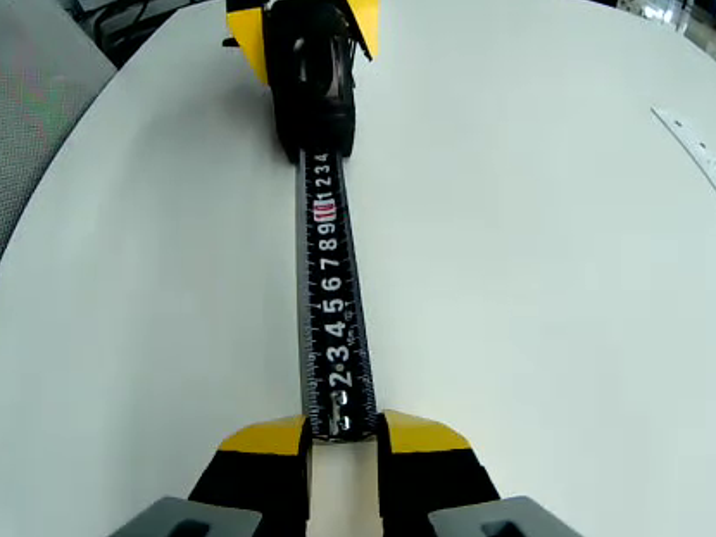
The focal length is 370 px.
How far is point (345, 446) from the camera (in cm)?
11.8
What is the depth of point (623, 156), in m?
0.202
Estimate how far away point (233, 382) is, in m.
0.138
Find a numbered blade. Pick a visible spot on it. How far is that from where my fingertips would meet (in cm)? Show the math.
Where the fingertips would meet: at (344, 411), depth ~ 12.5 cm
Numbered blade: at (340, 403), depth ~ 11.2 cm
Forward = object depth - fingertip depth = 11.2 - 12.5 = -1.3 cm
Right of the fingertips ~ -0.2 cm
Down from the fingertips ~ -1.0 cm
Distance = sqrt(forward**2 + right**2 + down**2) = sqrt((-1.3)**2 + (-0.2)**2 + (-1.0)**2) = 1.7 cm
